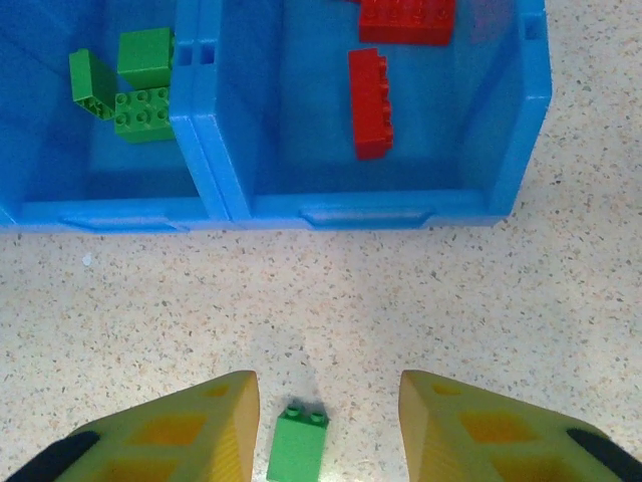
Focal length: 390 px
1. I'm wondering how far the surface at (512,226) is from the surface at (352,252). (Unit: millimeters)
106
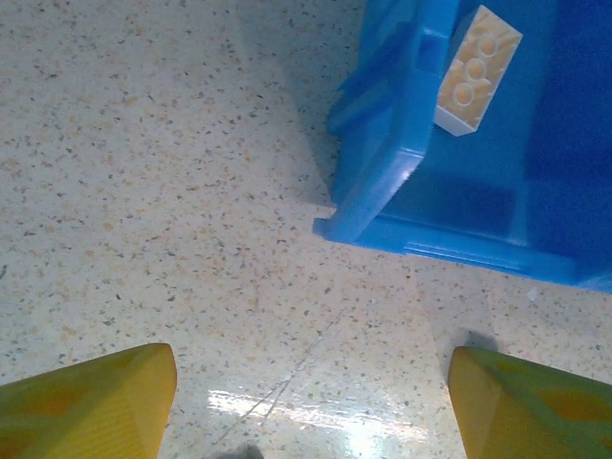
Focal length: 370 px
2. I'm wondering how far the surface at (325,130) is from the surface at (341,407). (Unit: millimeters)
174
